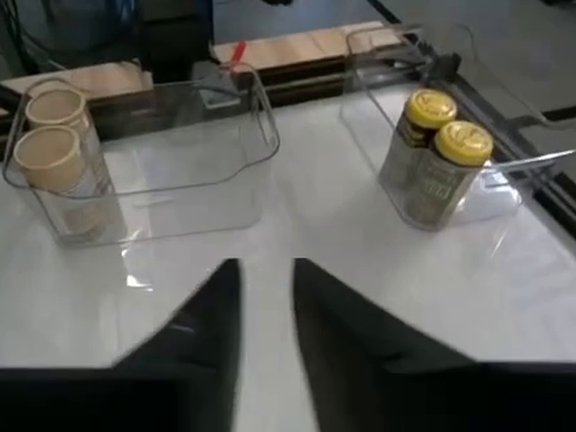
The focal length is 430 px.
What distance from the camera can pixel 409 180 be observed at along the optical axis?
1.545 ft

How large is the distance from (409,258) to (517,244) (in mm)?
124

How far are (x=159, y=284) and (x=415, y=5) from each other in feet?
9.776

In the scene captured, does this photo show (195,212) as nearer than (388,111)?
Yes

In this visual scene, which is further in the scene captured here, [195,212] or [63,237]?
[195,212]

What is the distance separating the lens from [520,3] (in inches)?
116.84

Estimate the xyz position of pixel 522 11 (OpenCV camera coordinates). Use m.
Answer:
(1.500, -1.320, 2.894)

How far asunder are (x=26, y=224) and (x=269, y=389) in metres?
0.318

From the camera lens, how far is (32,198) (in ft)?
1.186

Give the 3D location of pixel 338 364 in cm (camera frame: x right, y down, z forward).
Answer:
(0.8, 2.5, 7.2)

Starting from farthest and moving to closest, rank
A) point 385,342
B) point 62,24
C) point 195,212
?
point 62,24 > point 195,212 > point 385,342

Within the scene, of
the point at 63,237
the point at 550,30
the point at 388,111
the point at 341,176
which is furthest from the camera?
the point at 550,30

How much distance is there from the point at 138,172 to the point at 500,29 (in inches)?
112.68

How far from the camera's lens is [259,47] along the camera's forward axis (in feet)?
2.280

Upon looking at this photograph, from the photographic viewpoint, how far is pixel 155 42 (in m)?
0.464

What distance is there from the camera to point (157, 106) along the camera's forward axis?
536 millimetres

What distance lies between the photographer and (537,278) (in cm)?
46.2

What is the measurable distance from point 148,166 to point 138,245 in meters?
0.119

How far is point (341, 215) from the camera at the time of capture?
1.613ft

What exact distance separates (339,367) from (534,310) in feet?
1.428

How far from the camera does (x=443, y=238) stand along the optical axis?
0.484 meters

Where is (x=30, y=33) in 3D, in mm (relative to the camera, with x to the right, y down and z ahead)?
(-1397, -997, 2130)

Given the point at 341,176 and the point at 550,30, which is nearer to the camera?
the point at 341,176
